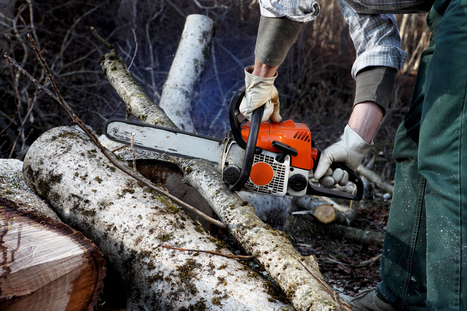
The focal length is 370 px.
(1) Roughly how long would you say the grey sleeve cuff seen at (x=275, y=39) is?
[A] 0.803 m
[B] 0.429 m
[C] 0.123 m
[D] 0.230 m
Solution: [C]
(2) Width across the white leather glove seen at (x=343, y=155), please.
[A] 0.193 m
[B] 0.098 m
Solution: [B]
